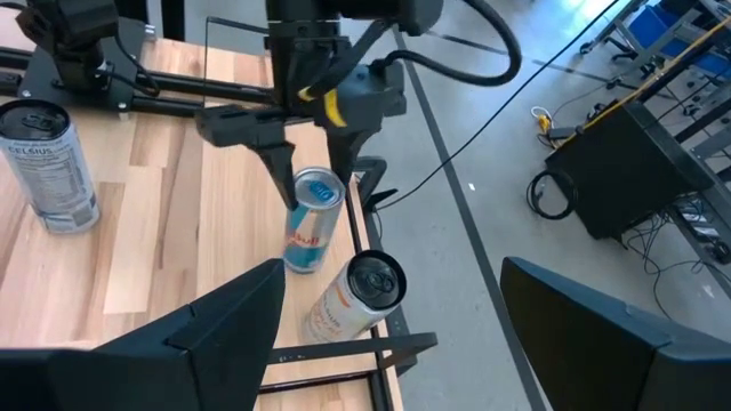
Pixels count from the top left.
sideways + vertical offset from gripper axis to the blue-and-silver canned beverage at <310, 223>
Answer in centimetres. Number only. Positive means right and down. (-6.1, 8.4)
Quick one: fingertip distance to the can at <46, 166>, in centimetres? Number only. 38.4
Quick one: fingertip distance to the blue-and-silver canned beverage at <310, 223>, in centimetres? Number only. 25.4
